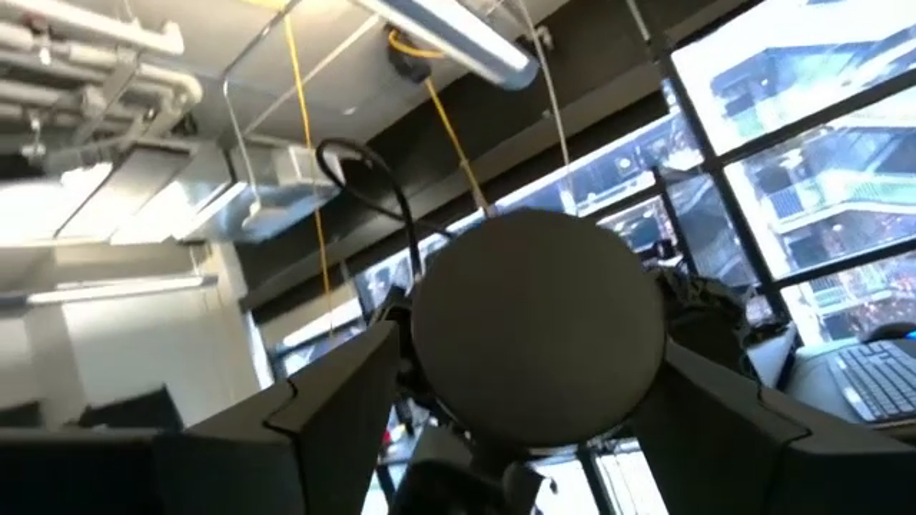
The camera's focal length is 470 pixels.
Q: Tell me the up/down offset of the dark disc relative to the end effector's line of sight in the wrist image.
A: up: 1.4 cm
Q: How far laterally do the gripper fingers have to travel to be aligned with the dark disc?
A: right: 0.4 cm
